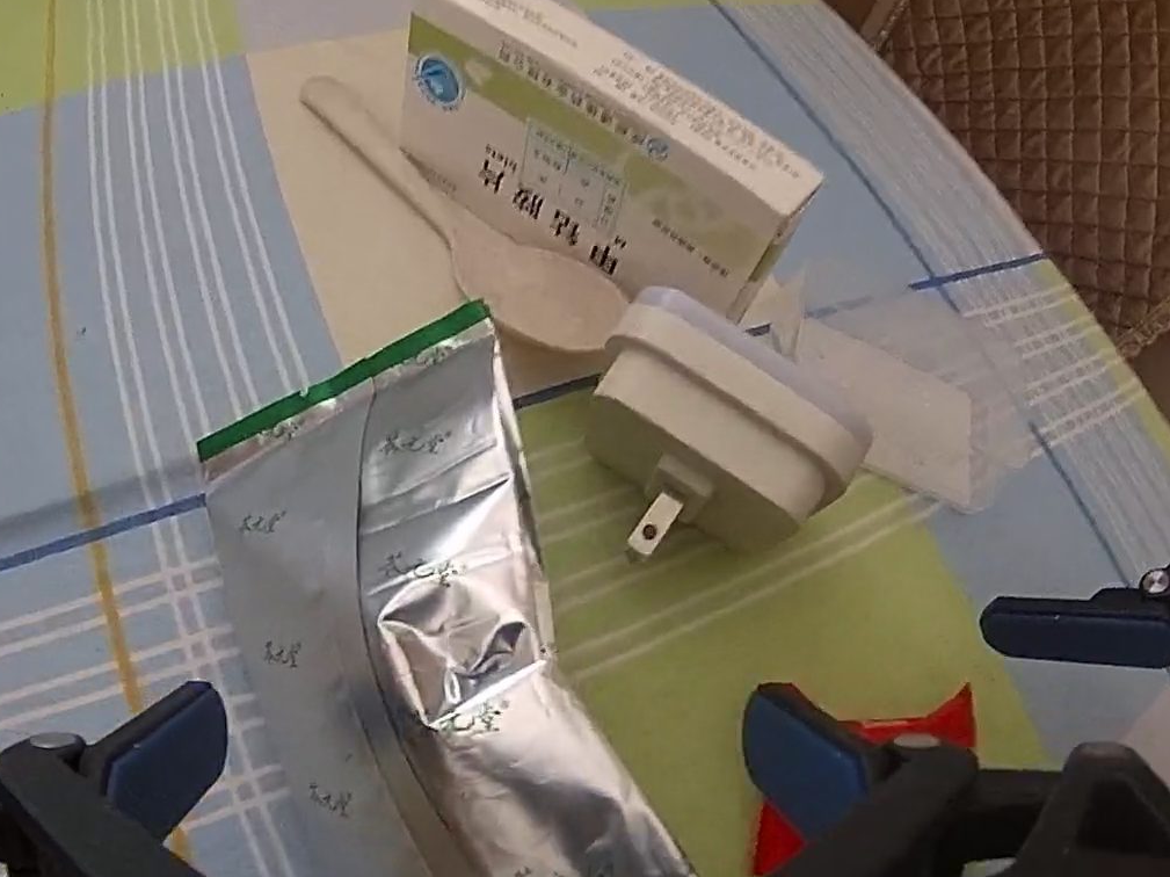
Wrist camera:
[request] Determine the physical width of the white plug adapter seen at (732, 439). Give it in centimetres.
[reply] 5.4 cm.
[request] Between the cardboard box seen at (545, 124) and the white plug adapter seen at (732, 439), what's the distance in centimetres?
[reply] 10.2 cm.
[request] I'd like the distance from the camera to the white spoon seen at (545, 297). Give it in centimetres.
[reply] 24.4 cm.
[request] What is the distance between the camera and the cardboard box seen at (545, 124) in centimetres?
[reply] 21.8 cm.
